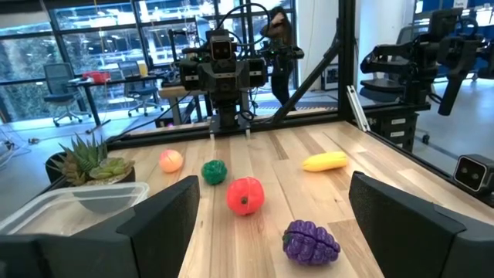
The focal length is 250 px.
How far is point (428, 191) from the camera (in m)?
0.398
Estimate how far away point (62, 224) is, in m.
0.391
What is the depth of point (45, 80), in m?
3.892
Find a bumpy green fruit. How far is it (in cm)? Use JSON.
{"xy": [214, 171], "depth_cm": 47.9}
